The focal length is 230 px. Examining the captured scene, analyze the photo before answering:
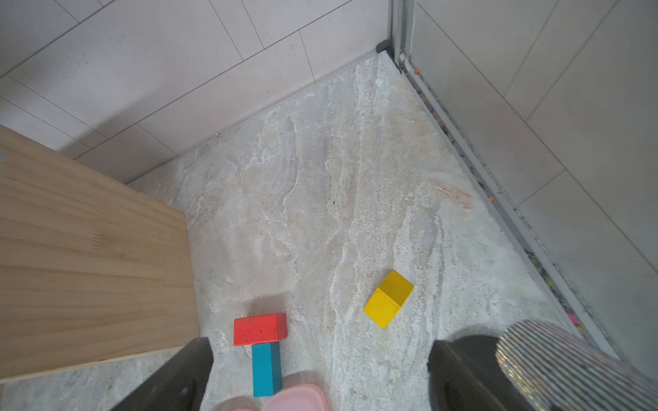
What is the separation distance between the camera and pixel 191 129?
43.8 cm

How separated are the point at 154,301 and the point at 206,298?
7.0 centimetres

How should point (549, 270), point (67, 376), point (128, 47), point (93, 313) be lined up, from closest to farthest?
point (93, 313)
point (549, 270)
point (128, 47)
point (67, 376)

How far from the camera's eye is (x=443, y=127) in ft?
1.099

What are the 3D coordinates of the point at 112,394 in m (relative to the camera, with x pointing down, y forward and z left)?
(0.241, 0.331, 0.300)

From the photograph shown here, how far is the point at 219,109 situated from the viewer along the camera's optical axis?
16.59 inches

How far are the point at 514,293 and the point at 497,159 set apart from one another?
0.150m

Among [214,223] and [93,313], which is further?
[214,223]

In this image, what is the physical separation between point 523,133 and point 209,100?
452 millimetres

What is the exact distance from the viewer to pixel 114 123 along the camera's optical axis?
38.9 cm

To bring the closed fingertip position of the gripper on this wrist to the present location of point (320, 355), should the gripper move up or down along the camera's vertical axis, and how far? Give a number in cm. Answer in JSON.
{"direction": "down", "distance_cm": 10.5}

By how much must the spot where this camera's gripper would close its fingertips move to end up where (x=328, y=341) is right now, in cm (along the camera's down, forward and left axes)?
(9.1, 18.2, -0.9)

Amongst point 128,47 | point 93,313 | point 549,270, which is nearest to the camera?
point 93,313

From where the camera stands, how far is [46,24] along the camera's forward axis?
0.910 ft

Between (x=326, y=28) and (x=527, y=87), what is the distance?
0.290m

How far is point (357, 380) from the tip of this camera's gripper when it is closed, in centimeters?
20.6

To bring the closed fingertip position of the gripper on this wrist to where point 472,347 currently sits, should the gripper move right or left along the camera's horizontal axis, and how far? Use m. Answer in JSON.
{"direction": "right", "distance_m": 0.154}

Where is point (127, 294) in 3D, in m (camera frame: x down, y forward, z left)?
(0.080, 0.252, 0.210)

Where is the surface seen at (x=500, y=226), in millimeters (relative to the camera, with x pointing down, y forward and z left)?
(12, 268, -210)

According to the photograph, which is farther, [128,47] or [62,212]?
[128,47]

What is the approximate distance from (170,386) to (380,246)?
260 mm

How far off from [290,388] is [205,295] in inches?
6.71

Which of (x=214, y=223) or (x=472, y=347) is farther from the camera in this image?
(x=214, y=223)

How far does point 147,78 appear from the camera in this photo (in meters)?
0.351

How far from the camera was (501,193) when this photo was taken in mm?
294

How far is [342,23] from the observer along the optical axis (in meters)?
0.368

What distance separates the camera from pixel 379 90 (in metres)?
0.372
